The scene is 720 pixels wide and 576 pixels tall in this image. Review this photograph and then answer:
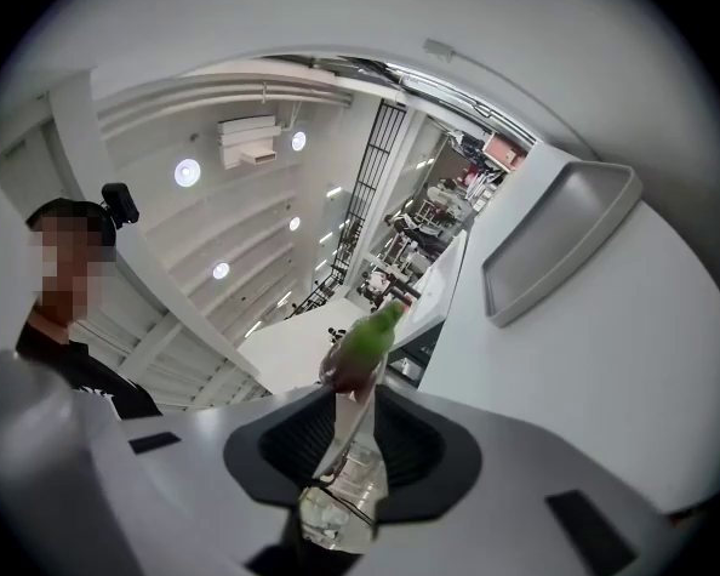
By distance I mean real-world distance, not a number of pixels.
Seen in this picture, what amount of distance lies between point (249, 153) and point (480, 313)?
5.013 m

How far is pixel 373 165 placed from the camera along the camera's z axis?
4.956 m

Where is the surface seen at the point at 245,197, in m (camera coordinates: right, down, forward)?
(-2.909, -2.366, 3.973)

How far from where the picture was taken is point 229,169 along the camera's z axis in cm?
316.5

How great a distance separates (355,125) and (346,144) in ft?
2.057

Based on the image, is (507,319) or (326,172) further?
(326,172)

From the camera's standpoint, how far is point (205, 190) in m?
2.929

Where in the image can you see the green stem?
[371, 335]

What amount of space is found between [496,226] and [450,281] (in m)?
0.329

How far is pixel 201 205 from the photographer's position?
3.015m

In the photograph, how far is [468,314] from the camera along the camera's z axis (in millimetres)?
524

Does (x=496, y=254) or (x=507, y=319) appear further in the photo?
(x=496, y=254)

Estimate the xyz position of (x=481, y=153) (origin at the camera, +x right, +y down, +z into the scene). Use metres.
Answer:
(2.280, -2.531, 2.648)

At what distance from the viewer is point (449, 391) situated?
1.258 feet

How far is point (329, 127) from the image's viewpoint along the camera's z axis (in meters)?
4.335

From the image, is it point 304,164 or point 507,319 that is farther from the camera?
point 304,164

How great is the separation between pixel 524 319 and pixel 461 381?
0.640 feet

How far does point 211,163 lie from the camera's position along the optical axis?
8.904 ft
